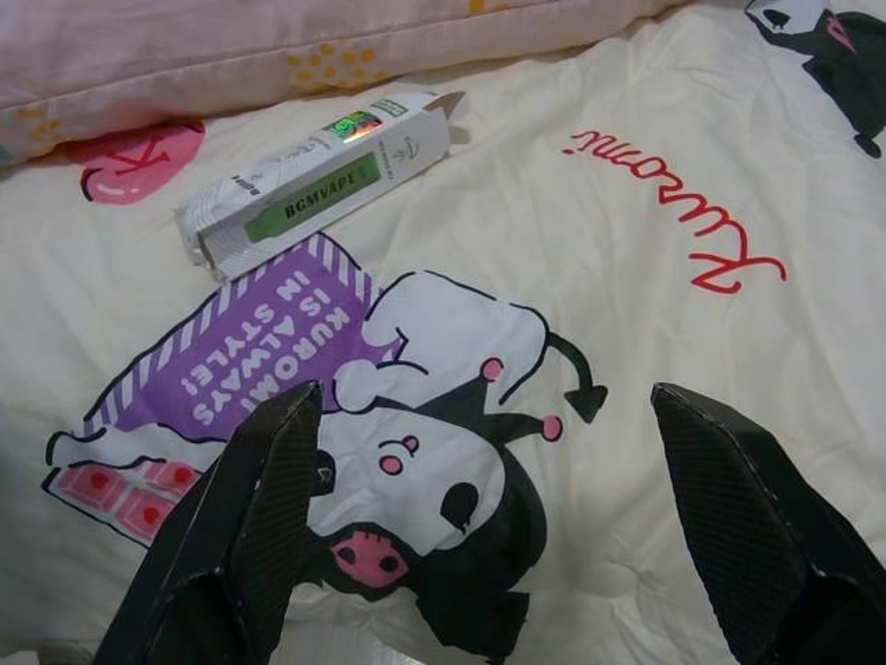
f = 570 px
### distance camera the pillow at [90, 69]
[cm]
27.0 centimeters.

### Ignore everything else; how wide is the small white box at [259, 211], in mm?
40 millimeters.

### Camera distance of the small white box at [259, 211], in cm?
26.9 centimeters.

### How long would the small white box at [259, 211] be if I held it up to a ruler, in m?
0.160 meters.

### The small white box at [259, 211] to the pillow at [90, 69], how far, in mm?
105 millimeters.

